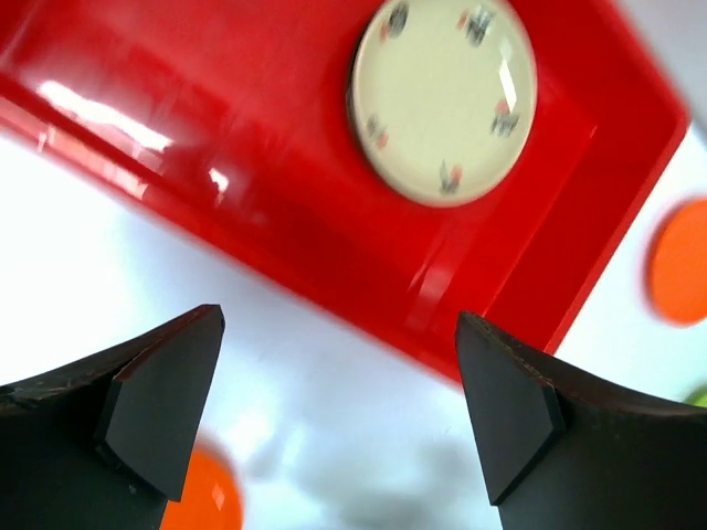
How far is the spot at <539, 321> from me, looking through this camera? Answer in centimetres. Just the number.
36
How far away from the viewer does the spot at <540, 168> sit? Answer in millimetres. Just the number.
398
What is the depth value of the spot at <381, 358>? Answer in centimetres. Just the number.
38
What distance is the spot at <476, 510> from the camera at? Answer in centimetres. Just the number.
47
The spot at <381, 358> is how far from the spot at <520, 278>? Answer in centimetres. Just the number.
15
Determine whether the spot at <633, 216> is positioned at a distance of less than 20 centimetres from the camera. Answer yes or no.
No.
